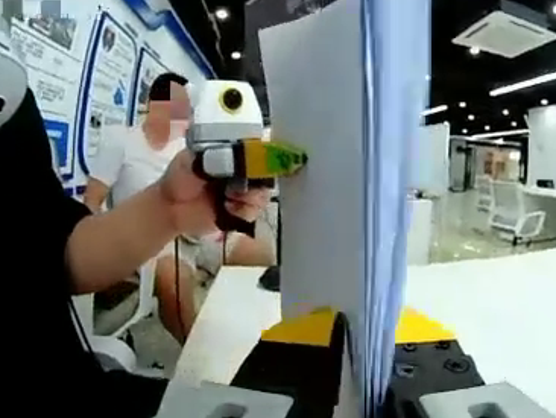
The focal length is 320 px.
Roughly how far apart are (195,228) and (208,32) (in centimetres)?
464.6

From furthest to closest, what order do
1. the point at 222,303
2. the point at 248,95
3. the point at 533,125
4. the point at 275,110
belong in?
1. the point at 533,125
2. the point at 222,303
3. the point at 248,95
4. the point at 275,110

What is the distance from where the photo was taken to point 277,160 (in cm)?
21.7

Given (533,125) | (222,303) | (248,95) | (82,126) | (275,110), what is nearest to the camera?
(275,110)

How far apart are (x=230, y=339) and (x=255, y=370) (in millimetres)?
342

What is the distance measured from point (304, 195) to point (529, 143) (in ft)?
19.532

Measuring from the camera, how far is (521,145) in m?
4.298

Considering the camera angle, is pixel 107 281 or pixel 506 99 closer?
pixel 107 281

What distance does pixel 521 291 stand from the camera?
46.1 cm

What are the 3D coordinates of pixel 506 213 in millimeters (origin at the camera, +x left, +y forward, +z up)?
(-2361, 2737, -120)

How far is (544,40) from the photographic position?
2.104m

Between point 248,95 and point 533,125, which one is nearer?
point 248,95

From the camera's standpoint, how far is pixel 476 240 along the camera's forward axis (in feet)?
11.732

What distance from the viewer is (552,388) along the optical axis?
20.2cm

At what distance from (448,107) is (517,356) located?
5.419 metres

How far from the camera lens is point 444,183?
2.266 metres

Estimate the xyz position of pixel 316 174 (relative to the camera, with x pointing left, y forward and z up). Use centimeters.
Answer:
(-2.3, 19.0, 2.1)

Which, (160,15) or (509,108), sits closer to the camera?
(160,15)

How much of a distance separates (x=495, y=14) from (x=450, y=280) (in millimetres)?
2876

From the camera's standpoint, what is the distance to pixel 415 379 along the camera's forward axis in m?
0.067

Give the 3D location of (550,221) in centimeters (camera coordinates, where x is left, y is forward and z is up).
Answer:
(-325.9, 286.2, -27.8)

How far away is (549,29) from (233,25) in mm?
3982

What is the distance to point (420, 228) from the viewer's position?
6.546ft
